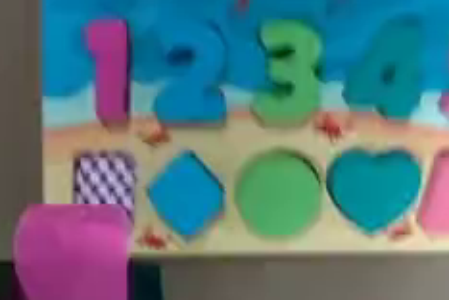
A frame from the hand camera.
[request] What distance separates the pink block @ (70, 250) from the blue diamond @ (185, 193) in millimetres?
[reply] Estimated: 151 mm.
[request] need width of the teal heart @ (373, 189)
[millimetres]
[reply] Looks like 35 mm.
[request] Teleop here, how wide is the blue diamond @ (185, 193) so I can set the jaws in millimetres?
[reply] roughly 27 mm
[request] Tell me if the green circle @ (279, 183) would slide into a 23 mm opening without touching the sides. True or false?
[reply] false
[request] What distance is the green circle @ (279, 183) from the camera at in millimetres?
[reply] It's roughly 293 mm from the lens.
